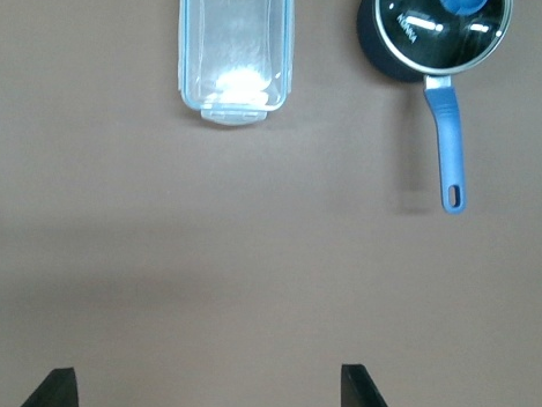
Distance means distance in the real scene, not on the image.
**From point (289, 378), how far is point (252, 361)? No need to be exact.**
~6 cm.

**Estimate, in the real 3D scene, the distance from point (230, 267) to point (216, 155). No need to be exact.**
~16 cm.

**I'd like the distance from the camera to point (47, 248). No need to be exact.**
~60 cm.

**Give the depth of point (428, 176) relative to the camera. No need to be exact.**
~66 cm.

